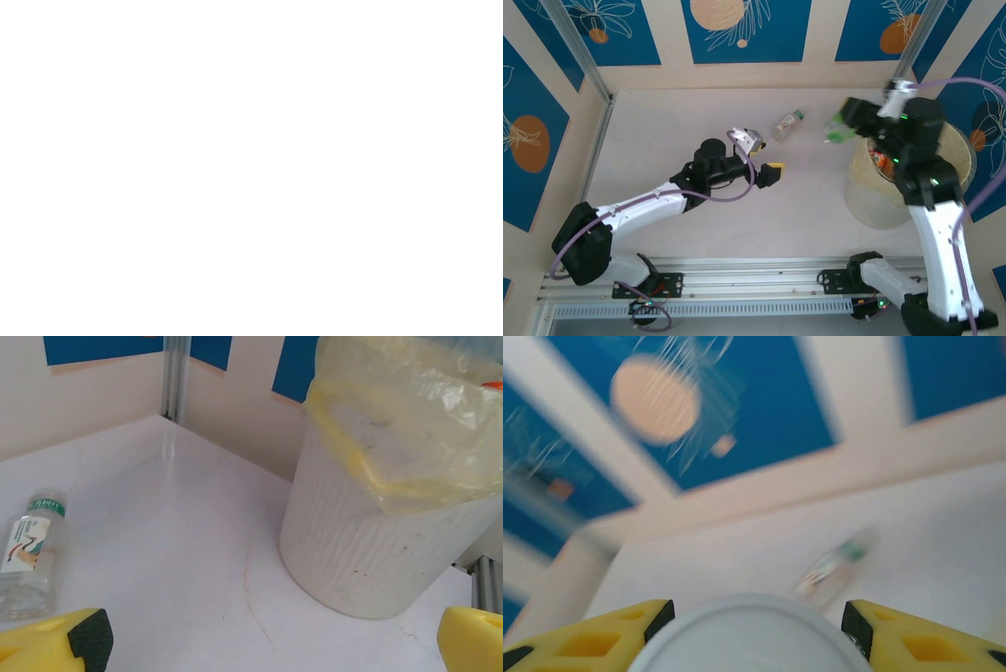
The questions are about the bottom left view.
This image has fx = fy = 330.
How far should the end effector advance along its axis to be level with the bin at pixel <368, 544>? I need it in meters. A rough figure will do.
0.22 meters

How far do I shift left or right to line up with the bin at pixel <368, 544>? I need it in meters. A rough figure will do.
right 0.10 meters

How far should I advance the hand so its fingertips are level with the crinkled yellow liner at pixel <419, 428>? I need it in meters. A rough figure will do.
0.19 meters

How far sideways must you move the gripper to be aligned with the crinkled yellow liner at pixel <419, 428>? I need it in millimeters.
right 115 millimeters

